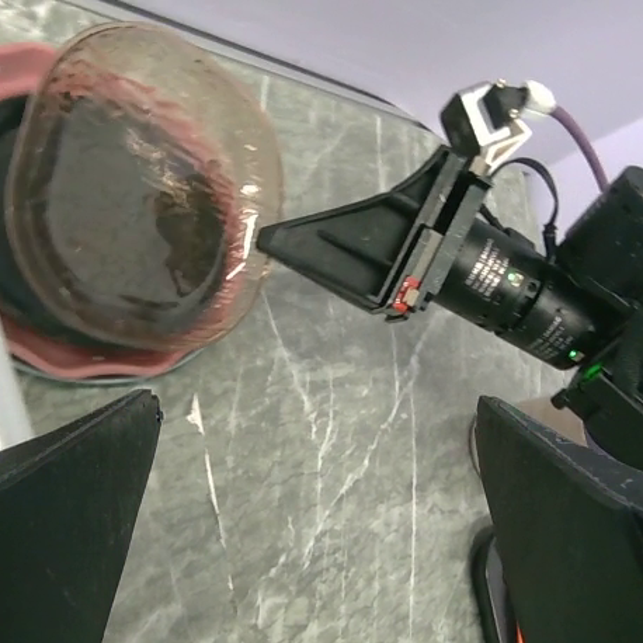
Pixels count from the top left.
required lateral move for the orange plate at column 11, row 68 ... left
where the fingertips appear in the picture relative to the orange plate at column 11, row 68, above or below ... below
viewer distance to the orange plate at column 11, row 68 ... 301 mm
